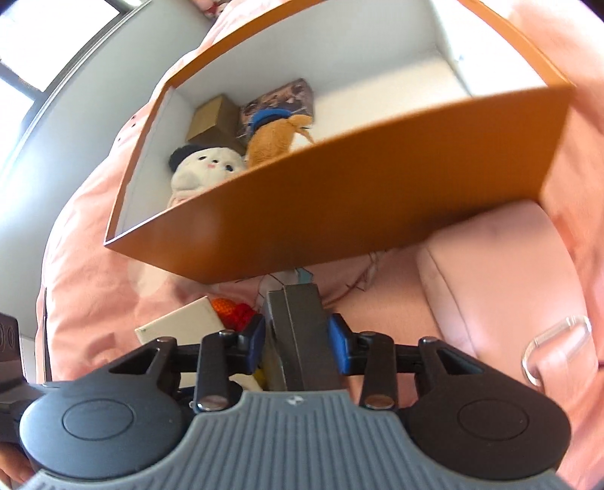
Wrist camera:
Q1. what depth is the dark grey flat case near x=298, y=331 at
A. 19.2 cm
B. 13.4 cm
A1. B

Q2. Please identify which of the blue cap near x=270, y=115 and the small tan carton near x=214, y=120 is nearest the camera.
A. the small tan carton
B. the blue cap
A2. B

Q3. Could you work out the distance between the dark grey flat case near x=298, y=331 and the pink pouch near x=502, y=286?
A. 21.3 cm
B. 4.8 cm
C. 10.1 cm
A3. C

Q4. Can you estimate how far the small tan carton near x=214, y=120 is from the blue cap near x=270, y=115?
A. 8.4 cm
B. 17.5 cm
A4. A

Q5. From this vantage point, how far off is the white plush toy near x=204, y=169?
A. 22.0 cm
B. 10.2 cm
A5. A

